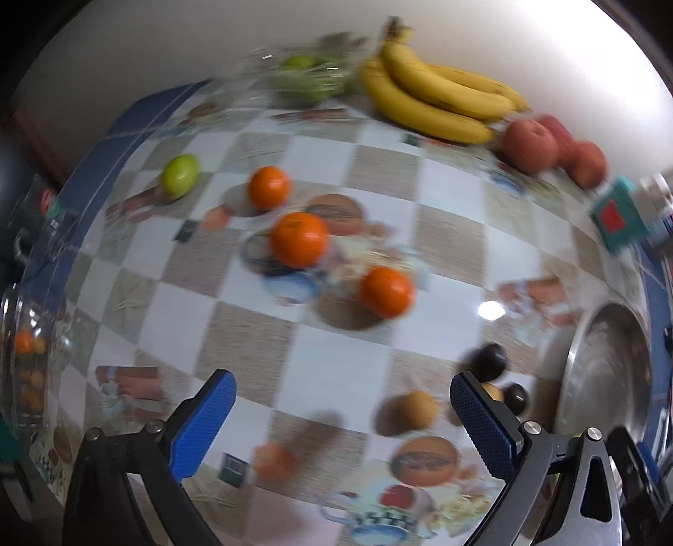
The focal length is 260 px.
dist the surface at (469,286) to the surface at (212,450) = 22.8 cm
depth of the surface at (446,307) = 17.9 cm
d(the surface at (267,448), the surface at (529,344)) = 21.6 cm
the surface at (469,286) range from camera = 18.3 cm
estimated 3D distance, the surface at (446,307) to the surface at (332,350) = 8.8 cm
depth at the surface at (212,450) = 14.4 cm
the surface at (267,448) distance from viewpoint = 14.7 cm
